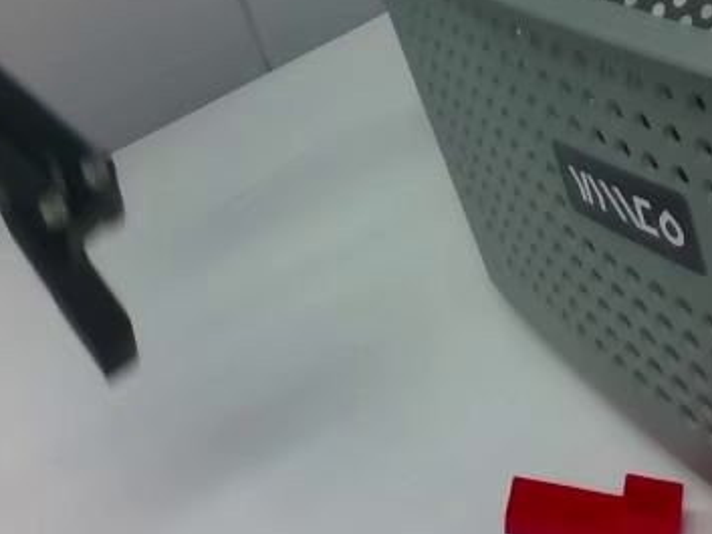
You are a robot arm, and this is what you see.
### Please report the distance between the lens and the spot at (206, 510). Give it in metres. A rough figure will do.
Roughly 0.42 m

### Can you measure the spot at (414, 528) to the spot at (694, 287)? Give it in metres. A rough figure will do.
Roughly 0.13 m

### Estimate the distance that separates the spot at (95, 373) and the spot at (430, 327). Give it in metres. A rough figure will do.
Roughly 0.15 m

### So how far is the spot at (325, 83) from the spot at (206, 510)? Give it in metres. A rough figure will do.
Roughly 0.32 m

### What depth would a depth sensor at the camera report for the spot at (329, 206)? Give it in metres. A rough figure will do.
Roughly 0.56 m

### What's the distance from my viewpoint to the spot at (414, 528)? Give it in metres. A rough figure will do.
Roughly 0.38 m

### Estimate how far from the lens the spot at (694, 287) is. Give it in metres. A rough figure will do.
Roughly 0.28 m

